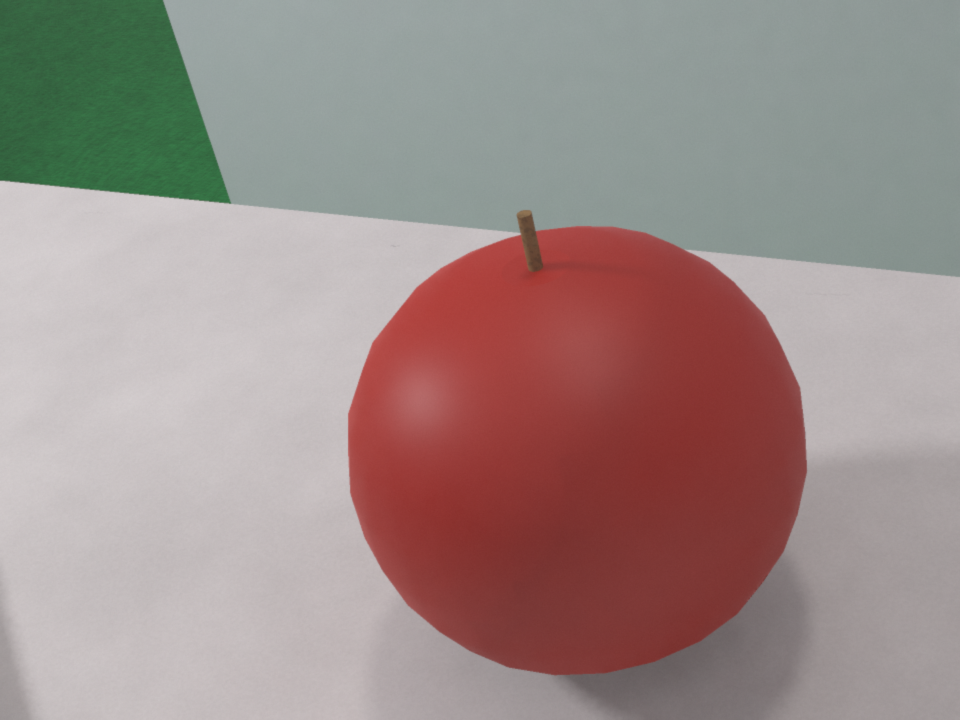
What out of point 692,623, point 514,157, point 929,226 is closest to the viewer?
point 692,623

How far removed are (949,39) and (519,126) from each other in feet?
0.80

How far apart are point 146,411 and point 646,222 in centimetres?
48.0

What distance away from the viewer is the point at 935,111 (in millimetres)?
692

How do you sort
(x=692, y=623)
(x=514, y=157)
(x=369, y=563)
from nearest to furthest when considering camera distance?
(x=692, y=623) < (x=369, y=563) < (x=514, y=157)

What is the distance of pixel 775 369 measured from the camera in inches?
9.64

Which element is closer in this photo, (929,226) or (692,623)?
(692,623)

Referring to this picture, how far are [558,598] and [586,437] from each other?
0.087ft

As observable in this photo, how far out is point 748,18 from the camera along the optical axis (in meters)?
0.71

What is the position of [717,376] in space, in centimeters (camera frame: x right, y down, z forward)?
(3.7, 0.3, 23.4)

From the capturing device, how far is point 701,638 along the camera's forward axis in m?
0.25

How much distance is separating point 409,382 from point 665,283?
0.145ft

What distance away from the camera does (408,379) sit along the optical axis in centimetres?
24.1

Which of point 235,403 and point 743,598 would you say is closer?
point 743,598

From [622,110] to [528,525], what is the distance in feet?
1.90

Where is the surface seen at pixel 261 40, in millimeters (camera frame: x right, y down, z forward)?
(-129, -189, 887)

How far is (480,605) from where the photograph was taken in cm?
23.8

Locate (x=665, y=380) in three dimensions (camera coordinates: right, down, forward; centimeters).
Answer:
(2.8, 0.3, 23.0)

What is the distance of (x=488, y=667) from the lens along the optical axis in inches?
10.92

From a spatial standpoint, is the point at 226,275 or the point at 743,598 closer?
the point at 743,598

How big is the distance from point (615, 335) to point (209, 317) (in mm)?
204

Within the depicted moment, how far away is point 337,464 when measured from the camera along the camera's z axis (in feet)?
1.12

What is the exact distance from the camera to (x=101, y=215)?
485 millimetres
